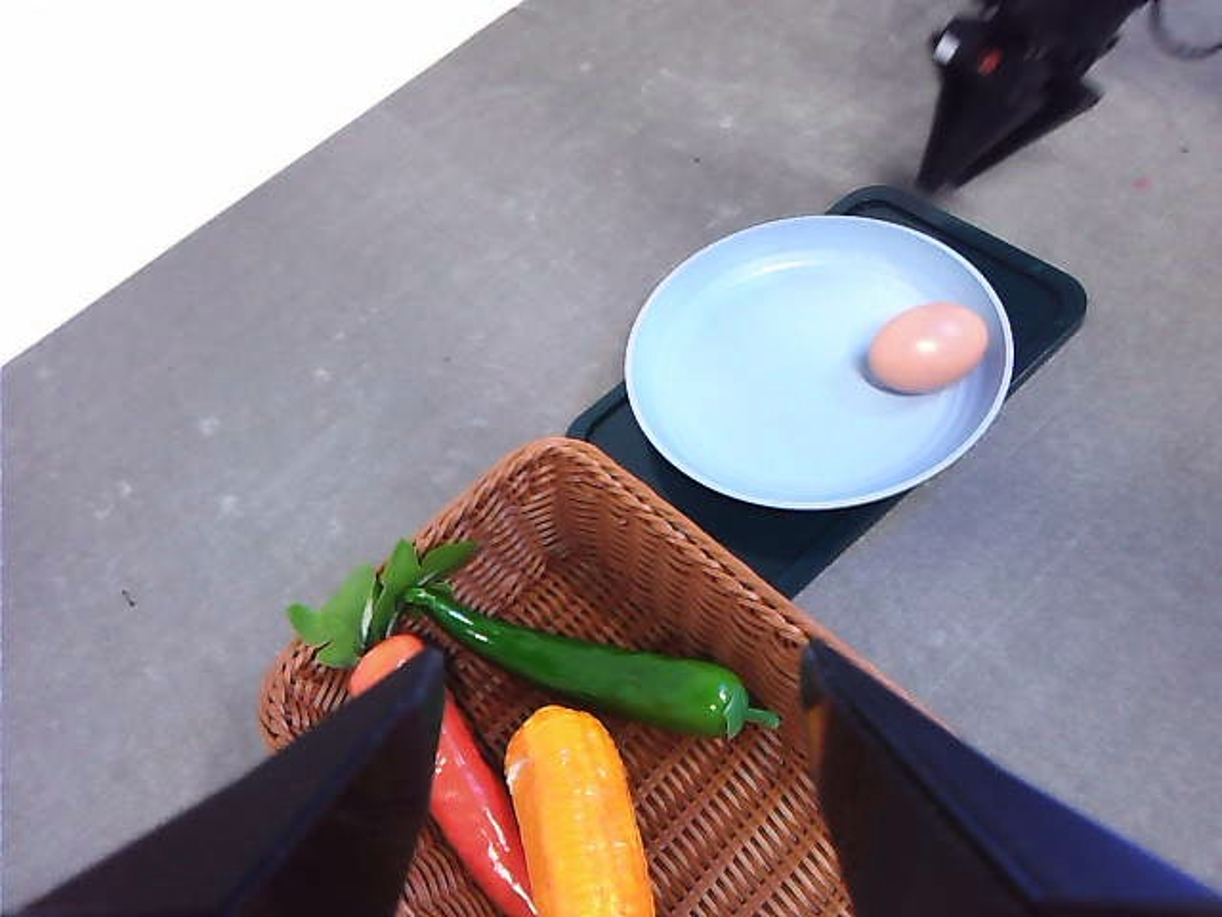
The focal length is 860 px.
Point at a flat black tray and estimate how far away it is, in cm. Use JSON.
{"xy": [1032, 308], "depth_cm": 48.9}
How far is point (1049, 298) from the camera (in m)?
0.49
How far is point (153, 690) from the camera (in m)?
0.49
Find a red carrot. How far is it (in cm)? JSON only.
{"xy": [461, 786], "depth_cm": 36.7}
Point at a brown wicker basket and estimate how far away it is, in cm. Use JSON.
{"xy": [573, 554], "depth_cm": 45.6}
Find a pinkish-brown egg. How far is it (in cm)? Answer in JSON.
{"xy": [930, 346], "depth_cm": 45.6}
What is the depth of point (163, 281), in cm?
69.4
